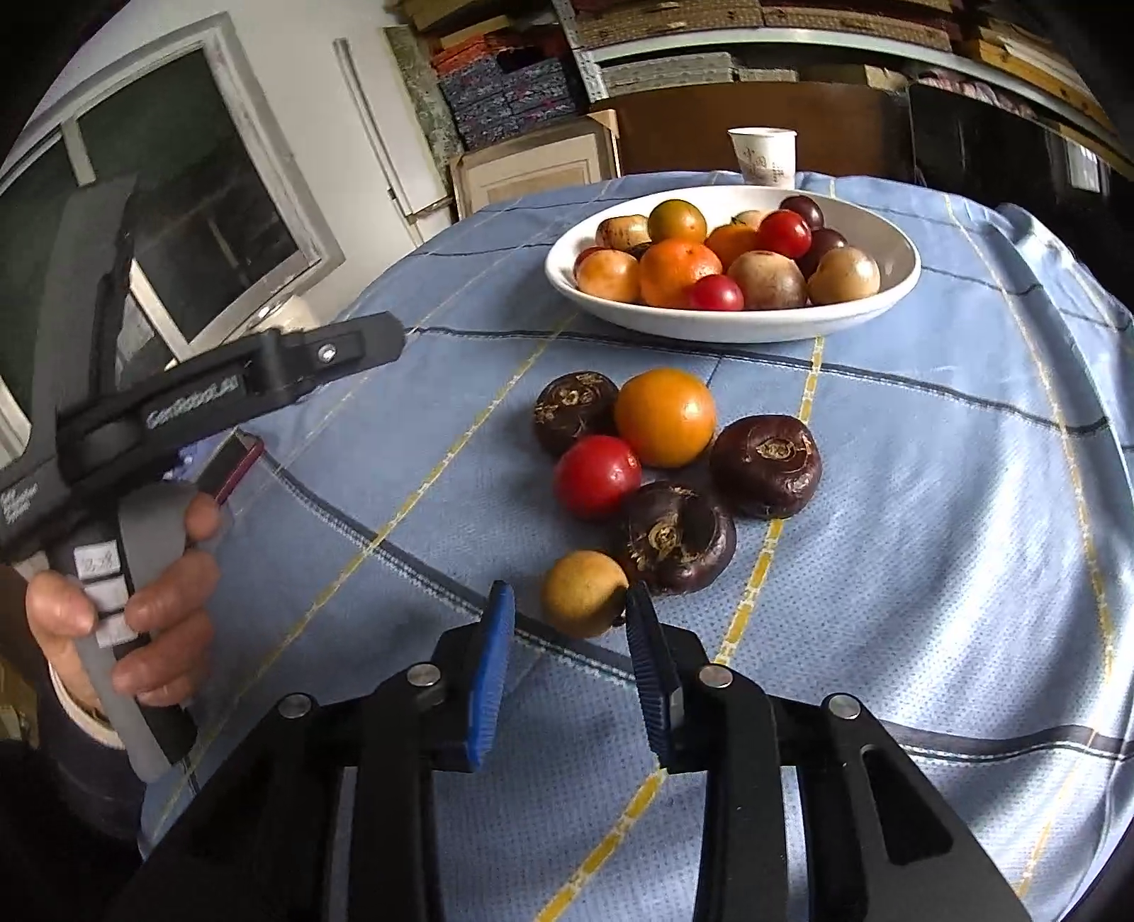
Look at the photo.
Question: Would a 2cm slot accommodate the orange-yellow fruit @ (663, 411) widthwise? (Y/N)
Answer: N

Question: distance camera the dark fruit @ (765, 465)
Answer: 14.1cm

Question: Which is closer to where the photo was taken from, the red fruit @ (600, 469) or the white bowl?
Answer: the red fruit

